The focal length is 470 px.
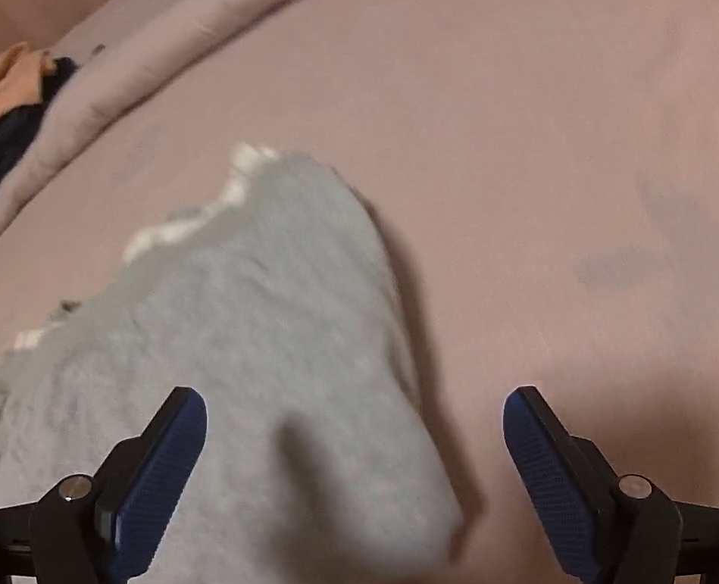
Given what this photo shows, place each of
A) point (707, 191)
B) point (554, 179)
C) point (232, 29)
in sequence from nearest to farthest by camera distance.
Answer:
point (707, 191) → point (554, 179) → point (232, 29)

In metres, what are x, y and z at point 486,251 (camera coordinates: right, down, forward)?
(0.055, -0.017, 0.197)

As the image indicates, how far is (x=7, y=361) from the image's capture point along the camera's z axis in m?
0.314

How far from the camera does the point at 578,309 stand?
0.537 feet

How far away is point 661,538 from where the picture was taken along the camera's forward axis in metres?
0.055

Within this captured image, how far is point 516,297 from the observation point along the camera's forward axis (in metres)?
0.179

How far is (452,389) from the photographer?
174 mm

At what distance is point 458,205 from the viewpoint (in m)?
0.217

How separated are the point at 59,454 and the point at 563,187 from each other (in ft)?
0.957

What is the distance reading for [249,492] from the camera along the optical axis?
14.9 cm

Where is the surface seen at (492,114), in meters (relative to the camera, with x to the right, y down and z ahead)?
(0.073, -0.096, 0.236)

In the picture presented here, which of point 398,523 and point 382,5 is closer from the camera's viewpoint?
point 398,523

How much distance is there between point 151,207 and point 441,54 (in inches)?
10.69

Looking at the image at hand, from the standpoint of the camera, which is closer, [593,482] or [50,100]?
[593,482]

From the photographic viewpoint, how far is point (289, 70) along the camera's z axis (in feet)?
1.256

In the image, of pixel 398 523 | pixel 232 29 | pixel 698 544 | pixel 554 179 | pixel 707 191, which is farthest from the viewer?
pixel 232 29

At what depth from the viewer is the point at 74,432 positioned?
0.692ft

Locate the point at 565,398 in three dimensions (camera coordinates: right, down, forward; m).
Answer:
(0.072, 0.038, 0.151)

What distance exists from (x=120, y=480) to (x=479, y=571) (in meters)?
0.118

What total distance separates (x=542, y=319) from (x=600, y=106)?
0.398 ft

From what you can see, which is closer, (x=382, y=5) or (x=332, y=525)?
(x=332, y=525)

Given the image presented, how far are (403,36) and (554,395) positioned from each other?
29.0 cm

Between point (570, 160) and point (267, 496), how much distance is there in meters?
0.191
